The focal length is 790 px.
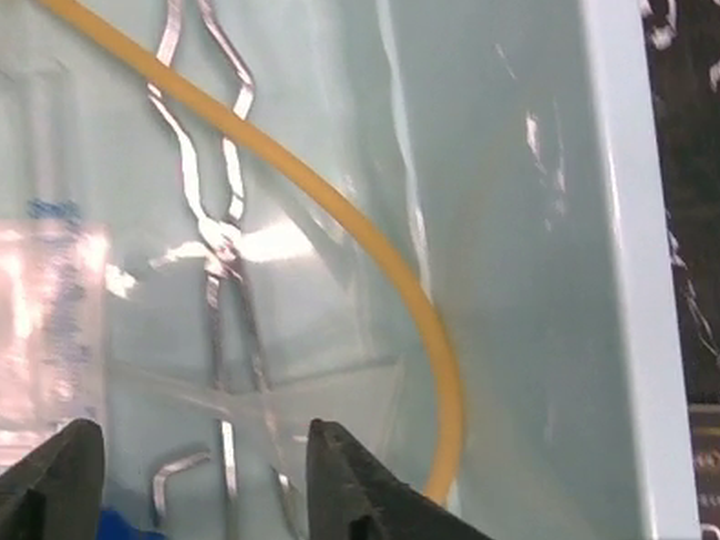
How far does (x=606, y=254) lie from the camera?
15.9 centimetres

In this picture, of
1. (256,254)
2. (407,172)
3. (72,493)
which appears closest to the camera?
(72,493)

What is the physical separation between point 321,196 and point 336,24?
61 millimetres

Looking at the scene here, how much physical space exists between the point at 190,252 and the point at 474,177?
0.112 meters

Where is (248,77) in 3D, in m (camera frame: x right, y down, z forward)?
(-0.040, -0.067, 0.282)

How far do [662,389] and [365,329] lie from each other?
0.476 ft

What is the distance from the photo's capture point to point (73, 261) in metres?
0.269

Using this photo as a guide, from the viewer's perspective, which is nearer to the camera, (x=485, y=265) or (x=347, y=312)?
(x=485, y=265)

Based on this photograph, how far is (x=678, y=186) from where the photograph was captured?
320 millimetres

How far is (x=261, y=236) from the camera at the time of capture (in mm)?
286

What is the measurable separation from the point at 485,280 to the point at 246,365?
10.5cm

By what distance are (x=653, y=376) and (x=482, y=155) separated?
74 mm

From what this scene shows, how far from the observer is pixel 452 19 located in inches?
8.44

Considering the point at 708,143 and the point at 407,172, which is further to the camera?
the point at 708,143

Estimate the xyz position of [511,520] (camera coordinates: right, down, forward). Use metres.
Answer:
(0.040, 0.068, 0.216)

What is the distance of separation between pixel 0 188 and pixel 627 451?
0.215 meters

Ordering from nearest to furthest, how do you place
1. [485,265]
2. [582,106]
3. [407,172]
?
1. [582,106]
2. [485,265]
3. [407,172]

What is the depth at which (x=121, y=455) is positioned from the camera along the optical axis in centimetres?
27.3

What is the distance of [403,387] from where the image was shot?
292 mm

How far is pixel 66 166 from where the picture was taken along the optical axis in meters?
0.270

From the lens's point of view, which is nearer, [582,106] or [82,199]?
[582,106]

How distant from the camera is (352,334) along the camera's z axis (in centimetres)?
29.1

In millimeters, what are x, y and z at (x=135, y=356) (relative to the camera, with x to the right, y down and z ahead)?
(-80, 31, 274)
